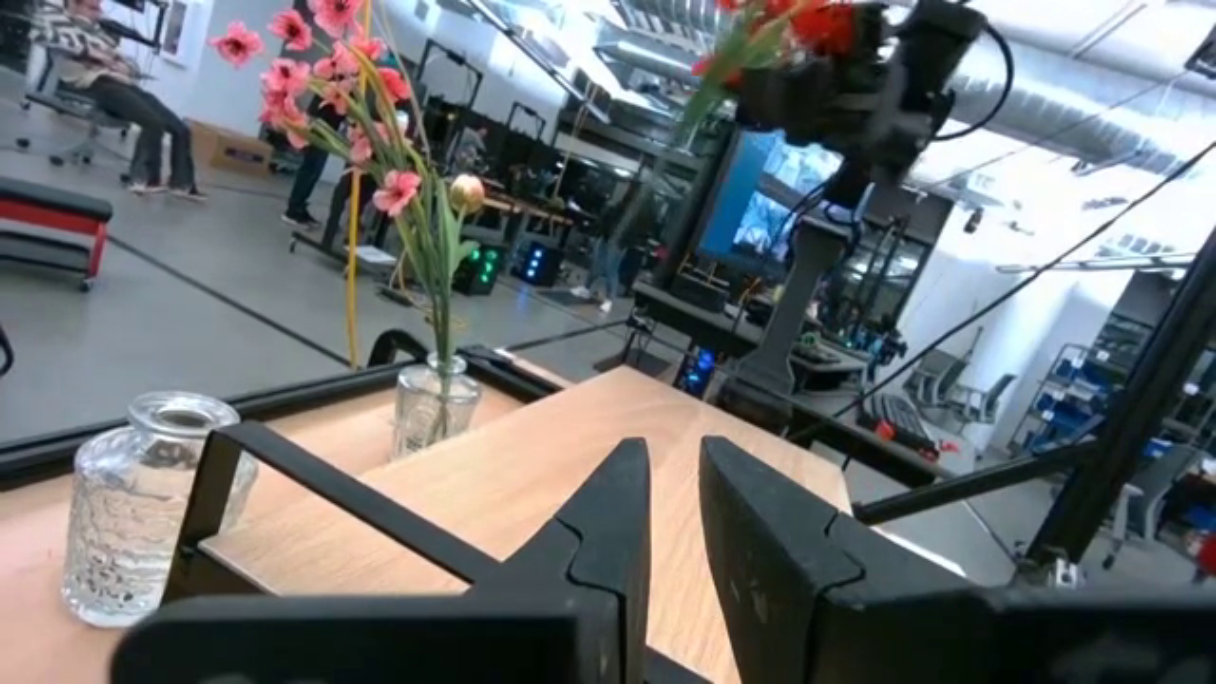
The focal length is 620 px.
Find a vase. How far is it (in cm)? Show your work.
Location: (137, 462)
Endpoints: (78, 616), (177, 392)
Span in the image = sqrt((177 - 78)^2 + (616 - 392)^2) = 245 px
Actual span: about 11.1 cm
Depth = focal length * actual span / span in the image = 620 * 11.1 / 245 = 28.1 cm
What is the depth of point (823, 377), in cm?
128.1
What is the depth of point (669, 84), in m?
4.77
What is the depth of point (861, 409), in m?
1.22
